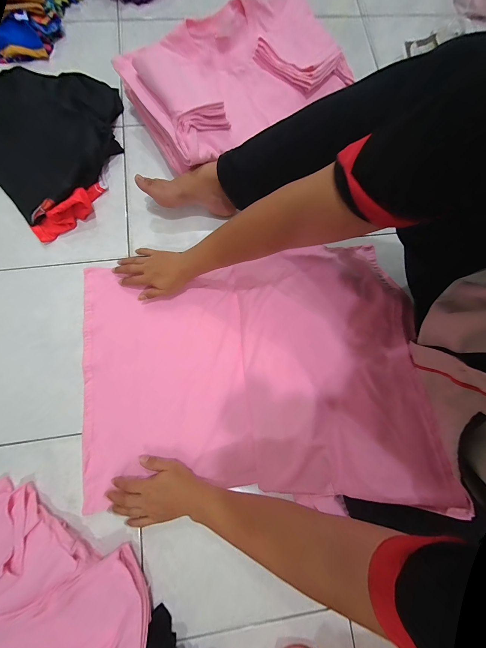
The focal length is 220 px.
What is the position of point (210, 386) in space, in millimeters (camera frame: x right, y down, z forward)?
(-75, 145, 512)

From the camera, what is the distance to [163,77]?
20.04 inches

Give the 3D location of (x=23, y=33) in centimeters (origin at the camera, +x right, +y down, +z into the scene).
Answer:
(-62.7, -83.0, 62.0)

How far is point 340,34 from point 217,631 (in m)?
1.615

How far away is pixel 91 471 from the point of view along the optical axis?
453mm

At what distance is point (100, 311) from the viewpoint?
52.2 cm

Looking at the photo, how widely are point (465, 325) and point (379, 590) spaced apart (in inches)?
11.75

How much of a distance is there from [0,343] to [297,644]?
0.882 metres

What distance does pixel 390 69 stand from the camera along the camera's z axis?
0.286 meters

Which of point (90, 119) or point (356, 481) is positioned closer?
point (356, 481)

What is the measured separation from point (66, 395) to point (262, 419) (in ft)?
1.454

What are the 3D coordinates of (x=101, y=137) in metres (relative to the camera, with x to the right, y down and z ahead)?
(-0.385, -0.507, 0.593)

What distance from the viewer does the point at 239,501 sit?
0.378 meters

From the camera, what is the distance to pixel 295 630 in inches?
17.61

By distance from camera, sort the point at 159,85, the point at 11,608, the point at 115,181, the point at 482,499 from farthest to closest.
the point at 115,181 > the point at 159,85 > the point at 11,608 > the point at 482,499

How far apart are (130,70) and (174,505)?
95.2cm

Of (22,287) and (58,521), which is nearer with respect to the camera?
(58,521)

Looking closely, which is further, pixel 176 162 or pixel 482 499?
pixel 176 162

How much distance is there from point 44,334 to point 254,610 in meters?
0.735

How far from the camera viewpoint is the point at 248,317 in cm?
50.9

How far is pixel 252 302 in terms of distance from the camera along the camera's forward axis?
507 mm

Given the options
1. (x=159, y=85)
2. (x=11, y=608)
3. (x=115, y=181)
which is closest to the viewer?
(x=11, y=608)

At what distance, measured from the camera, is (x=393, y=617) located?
0.722 feet
